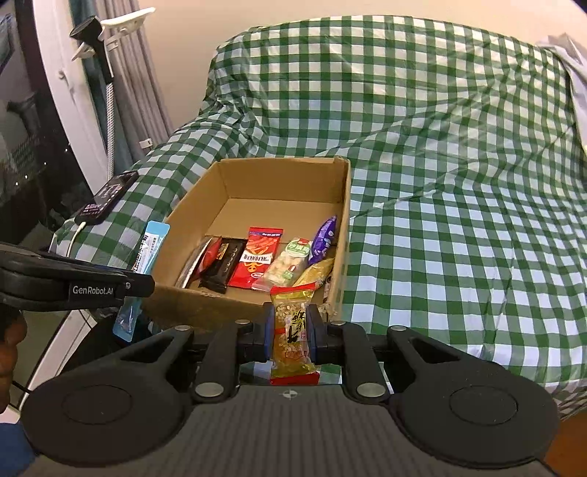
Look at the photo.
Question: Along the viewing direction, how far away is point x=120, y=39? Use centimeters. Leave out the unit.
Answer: 57.3

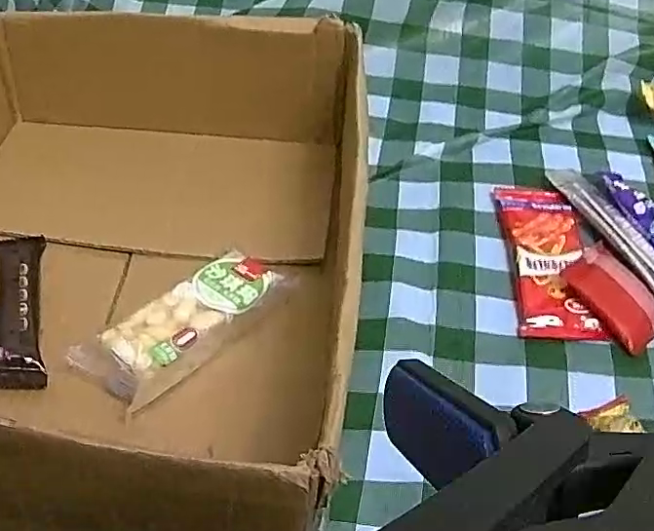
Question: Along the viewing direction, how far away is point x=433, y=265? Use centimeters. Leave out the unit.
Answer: 49.8

